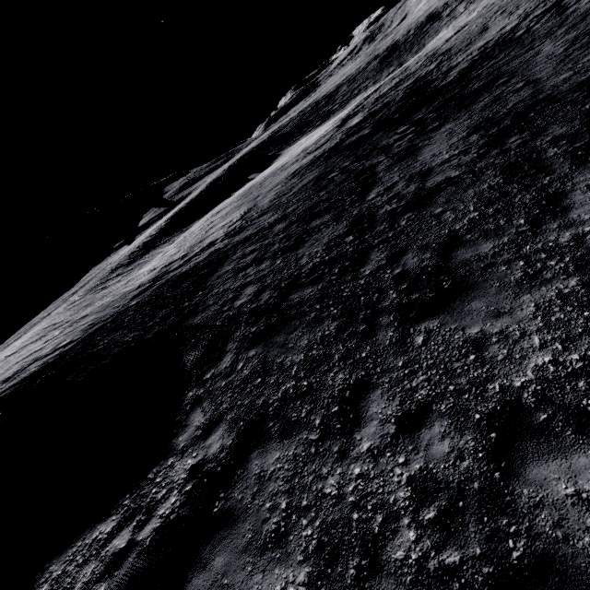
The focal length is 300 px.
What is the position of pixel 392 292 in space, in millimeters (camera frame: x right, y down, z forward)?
(2137, -51, 6480)

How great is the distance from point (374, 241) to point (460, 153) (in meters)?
4.66

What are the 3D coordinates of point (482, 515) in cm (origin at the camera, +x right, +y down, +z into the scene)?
(212, 250, 334)

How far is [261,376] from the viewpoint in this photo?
6602 millimetres

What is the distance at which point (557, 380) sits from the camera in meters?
3.91

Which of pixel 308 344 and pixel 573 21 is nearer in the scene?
pixel 308 344

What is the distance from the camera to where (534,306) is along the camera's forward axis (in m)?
4.76

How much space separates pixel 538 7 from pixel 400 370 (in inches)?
933

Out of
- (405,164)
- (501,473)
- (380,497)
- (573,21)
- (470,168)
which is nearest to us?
(501,473)

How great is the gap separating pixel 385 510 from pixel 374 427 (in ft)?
3.56

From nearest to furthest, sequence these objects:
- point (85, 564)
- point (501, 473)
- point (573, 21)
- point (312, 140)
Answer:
1. point (501, 473)
2. point (85, 564)
3. point (573, 21)
4. point (312, 140)

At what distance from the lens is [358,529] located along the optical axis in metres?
3.80

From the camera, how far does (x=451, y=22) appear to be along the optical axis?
34.3 m

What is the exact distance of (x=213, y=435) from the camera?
6133 mm

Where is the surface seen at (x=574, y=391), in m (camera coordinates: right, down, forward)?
(3.55, 1.22, 3.74)

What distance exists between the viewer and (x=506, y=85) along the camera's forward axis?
11.8 metres

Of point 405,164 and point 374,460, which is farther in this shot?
point 405,164

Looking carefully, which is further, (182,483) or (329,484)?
(182,483)

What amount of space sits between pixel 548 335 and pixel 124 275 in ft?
77.9

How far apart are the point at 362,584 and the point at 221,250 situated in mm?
12441

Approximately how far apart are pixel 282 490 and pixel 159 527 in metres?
2.37

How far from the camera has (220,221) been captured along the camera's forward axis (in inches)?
744

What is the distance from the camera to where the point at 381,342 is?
5719mm
